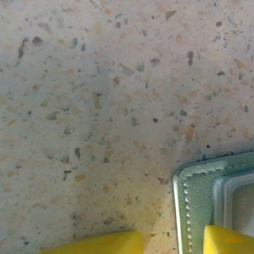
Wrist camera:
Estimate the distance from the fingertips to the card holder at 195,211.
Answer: 1.4 centimeters.
